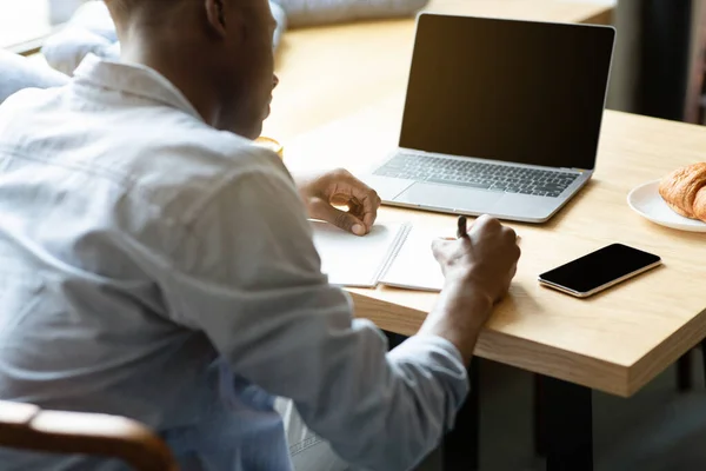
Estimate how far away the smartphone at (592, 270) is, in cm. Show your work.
Opposite edges: (538, 279), (661, 261)
True size across the view ≈ 15.6 cm
Apparent size = √((661 - 538)² + (279 - 261)²) = 124 px
Focal length ≈ 1550 px
Depth = focal length · true size / apparent size = 1550 · 15.6 / 124 = 195.0 cm
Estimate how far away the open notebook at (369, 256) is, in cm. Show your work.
Opposite edges: (312, 233), (441, 234)
True size across the view ≈ 16.7 cm
Apparent size = √((441 - 312)² + (234 - 233)²) = 129 px
Depth = focal length · true size / apparent size = 1550 · 16.7 / 129 = 200.7 cm
